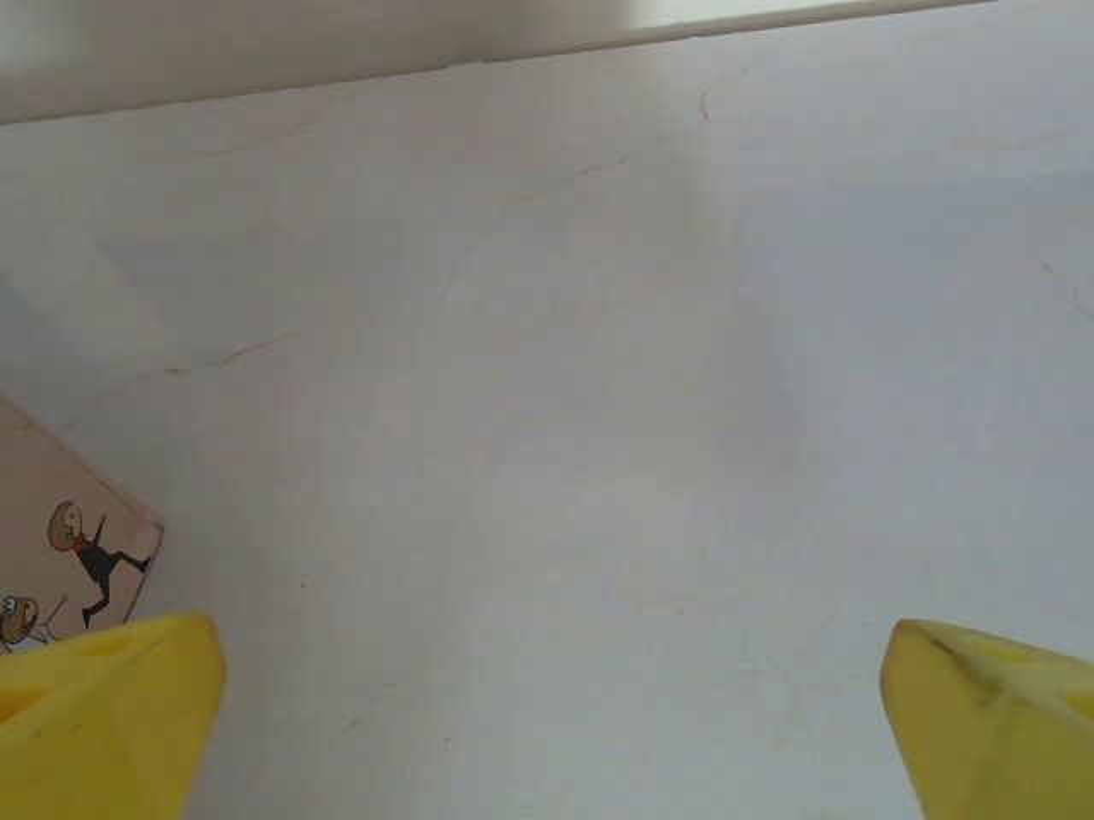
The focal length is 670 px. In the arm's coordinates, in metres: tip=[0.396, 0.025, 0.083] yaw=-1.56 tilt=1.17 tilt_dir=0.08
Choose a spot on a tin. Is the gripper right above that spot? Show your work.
Tin: at (69, 530)
Spot straight below the gripper: (602, 767)
Error right in the image: about -0.137 m
Error up in the image: about 0.053 m
Image right, in the arm's axes = (cos(yaw), sin(yaw)) = (cos(-1.56), sin(-1.56)) = (0.011, -1.000)
Image up, in the arm's axes = (-sin(yaw), cos(yaw)) = (1.000, 0.011)
Move = error right * image right + error up * image up = -0.137 * (0.011, -1.000) + 0.053 * (1.000, 0.011) = (0.051, 0.138) m
Target = tip + move = (0.396, 0.025) + (0.051, 0.138) = (0.447, 0.163) m
Length of the move = sqrt(0.051^2 + 0.138^2) = 0.147 m
Lined up (within 0.02 m)? 0.147 >= 0.02, so no
